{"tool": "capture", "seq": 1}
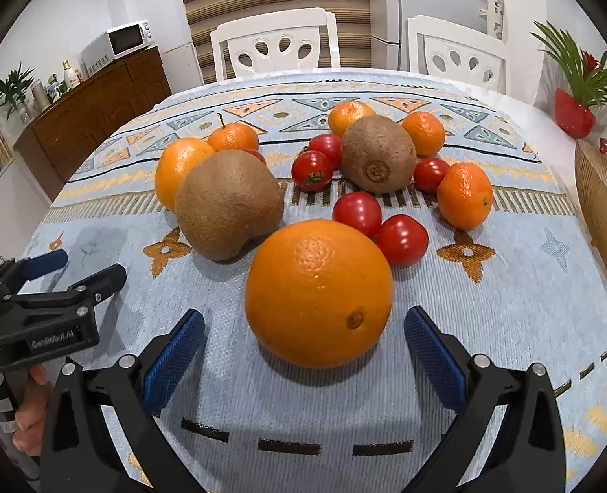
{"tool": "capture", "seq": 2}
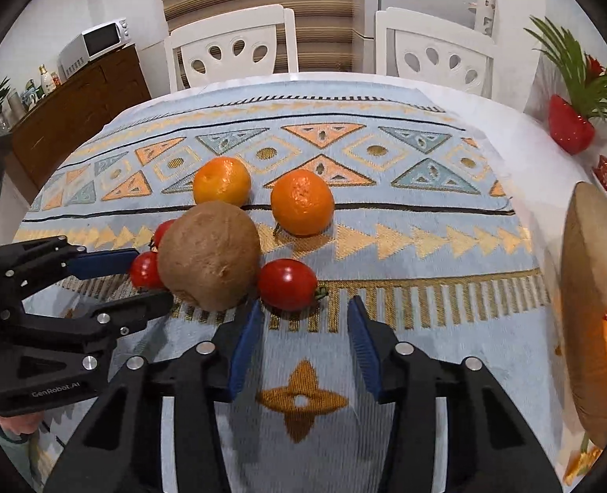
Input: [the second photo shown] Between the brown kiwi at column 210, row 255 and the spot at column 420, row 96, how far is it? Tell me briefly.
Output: I'd say 16.0 inches.
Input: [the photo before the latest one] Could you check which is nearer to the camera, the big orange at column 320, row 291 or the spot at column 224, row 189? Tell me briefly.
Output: It looks like the big orange at column 320, row 291 is nearer.
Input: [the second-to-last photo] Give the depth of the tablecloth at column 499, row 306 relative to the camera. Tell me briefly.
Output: 4.0 inches, roughly.
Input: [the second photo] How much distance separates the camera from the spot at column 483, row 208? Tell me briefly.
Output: 6.4 inches, roughly.
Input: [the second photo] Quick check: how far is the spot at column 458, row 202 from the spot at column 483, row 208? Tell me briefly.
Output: Approximately 1.0 inches.
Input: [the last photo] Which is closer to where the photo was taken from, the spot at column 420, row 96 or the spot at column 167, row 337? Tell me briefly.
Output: It looks like the spot at column 167, row 337 is nearer.
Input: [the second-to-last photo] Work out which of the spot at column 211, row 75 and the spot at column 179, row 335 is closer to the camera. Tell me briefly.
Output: I'd say the spot at column 179, row 335.
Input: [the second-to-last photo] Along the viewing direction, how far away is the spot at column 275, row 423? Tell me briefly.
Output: Approximately 3.4 inches.
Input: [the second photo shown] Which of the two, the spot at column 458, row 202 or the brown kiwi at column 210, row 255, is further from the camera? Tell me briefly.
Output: The spot at column 458, row 202 is more distant.
